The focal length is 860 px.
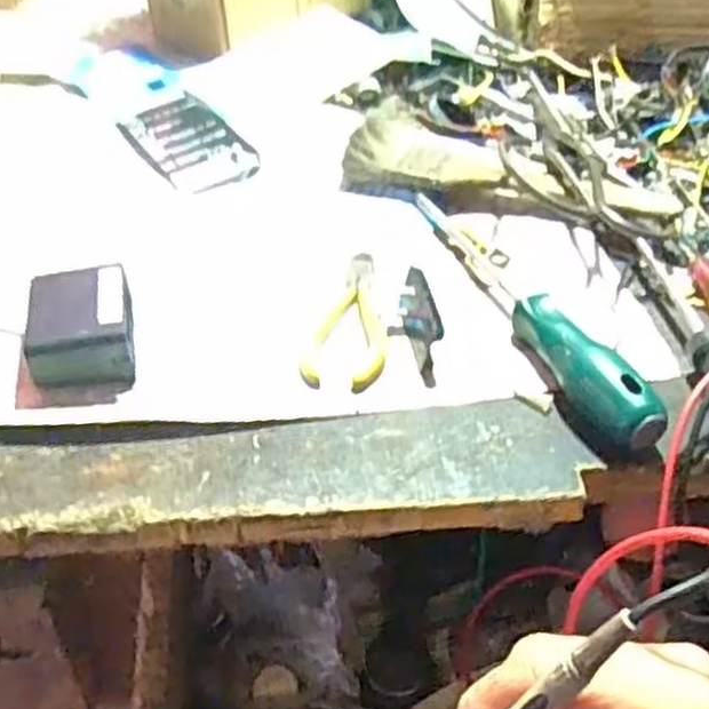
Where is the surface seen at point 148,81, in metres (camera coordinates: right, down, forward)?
(-0.132, -0.175, 0.568)

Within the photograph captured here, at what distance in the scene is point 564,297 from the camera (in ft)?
1.434

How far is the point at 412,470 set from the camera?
348 mm

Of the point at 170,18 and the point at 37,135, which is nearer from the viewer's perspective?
the point at 37,135

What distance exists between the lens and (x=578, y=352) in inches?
14.45

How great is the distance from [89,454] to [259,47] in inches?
14.01

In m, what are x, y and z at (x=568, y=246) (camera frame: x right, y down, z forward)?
(0.118, -0.059, 0.469)

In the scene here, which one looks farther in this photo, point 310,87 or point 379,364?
point 310,87

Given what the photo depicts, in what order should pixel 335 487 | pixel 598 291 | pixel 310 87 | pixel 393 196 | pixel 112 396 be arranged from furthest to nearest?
pixel 310 87
pixel 393 196
pixel 598 291
pixel 112 396
pixel 335 487

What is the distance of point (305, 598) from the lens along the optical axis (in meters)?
0.417

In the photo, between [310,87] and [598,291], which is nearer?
[598,291]

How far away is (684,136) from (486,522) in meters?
0.321

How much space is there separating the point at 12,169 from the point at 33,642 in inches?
10.39

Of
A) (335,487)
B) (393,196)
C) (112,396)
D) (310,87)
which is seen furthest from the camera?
(310,87)

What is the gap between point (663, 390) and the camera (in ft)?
1.298

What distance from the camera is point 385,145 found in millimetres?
504

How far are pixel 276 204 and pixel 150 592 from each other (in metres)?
0.220

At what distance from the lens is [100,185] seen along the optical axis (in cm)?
49.6

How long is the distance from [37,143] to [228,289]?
0.186 m

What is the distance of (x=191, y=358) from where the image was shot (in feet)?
1.284

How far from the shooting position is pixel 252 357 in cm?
39.3

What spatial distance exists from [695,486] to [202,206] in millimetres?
320

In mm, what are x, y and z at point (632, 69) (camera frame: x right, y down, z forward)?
(186, -191, 572)
